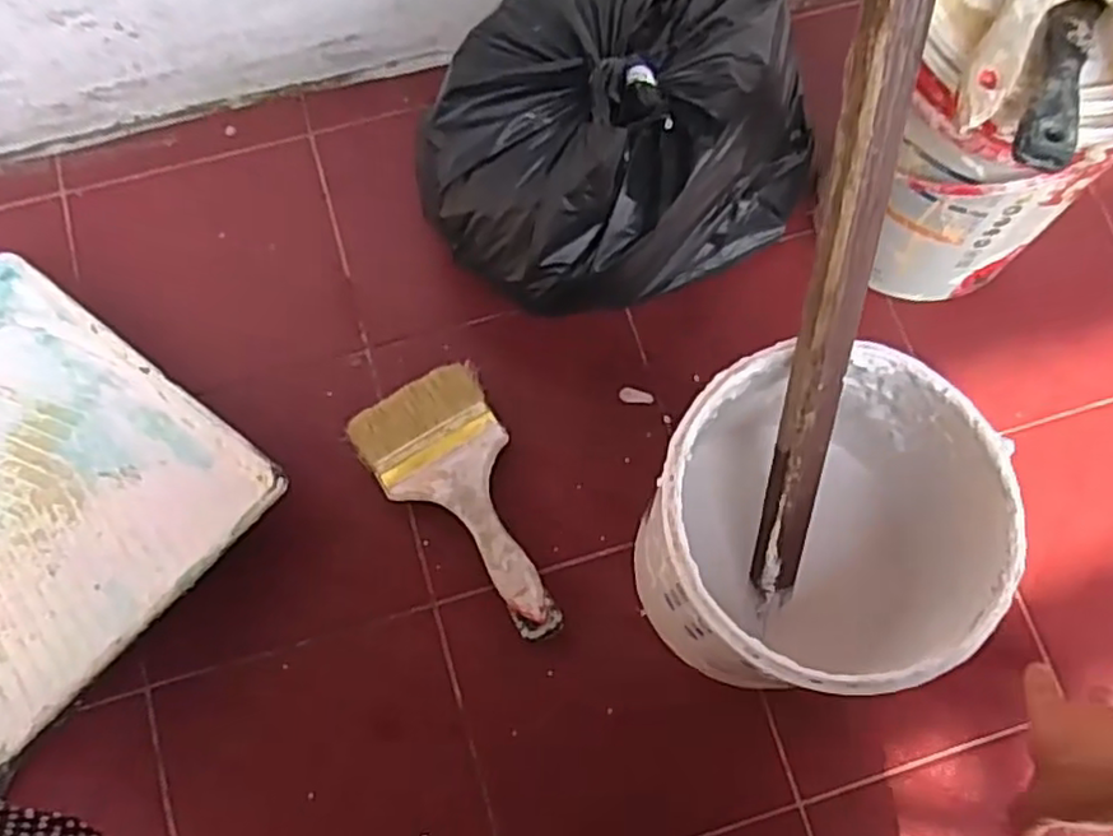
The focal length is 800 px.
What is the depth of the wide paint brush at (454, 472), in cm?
57.1
